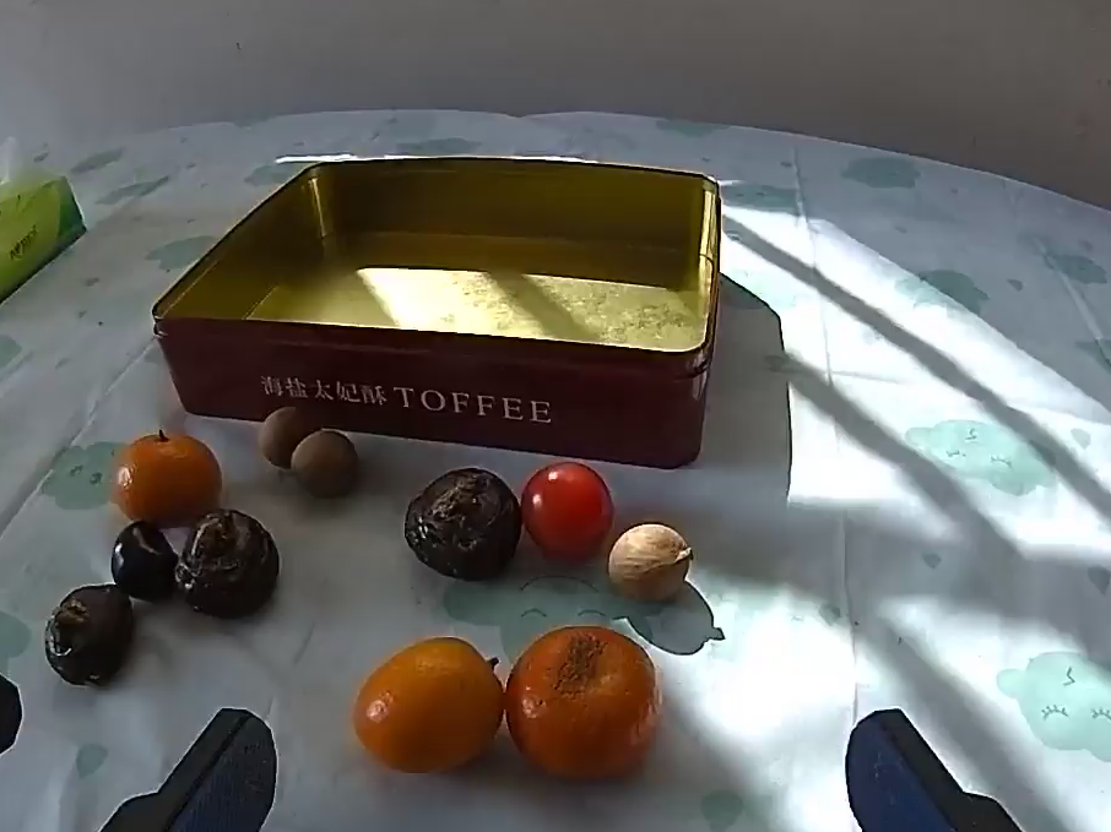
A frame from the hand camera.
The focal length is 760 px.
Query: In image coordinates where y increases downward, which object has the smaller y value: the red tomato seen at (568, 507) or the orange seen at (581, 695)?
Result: the red tomato
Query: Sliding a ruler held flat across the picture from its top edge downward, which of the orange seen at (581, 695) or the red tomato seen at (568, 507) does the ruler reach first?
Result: the red tomato
